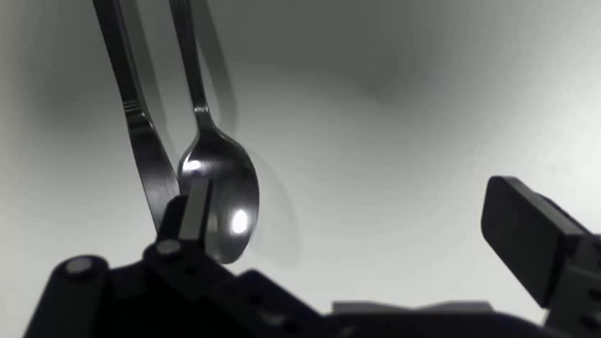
### Could you work out the distance between the silvery spoon seen at (223, 159) and the spot at (108, 222)?
A: 82 mm
B: 119 mm
C: 173 mm
D: 252 mm
A: 82 mm

### Work out how far the spot at (457, 69) is from the spot at (246, 218).
A: 257 mm
B: 120 mm
C: 552 mm
B: 120 mm

### Estimate the distance from the camera to the silvery spoon seen at (223, 159).
A: 111 mm
B: 52 mm
C: 239 mm
C: 239 mm

### what depth is the spot at (108, 222) at
A: 158 mm
B: 266 mm
B: 266 mm

### What's the depth to the spot at (457, 69)?
A: 1237 mm
B: 226 mm
C: 398 mm
D: 702 mm
B: 226 mm

### What distance is the spot at (246, 218) from the camera at?
A: 163 mm
B: 108 mm
C: 244 mm
D: 367 mm
C: 244 mm

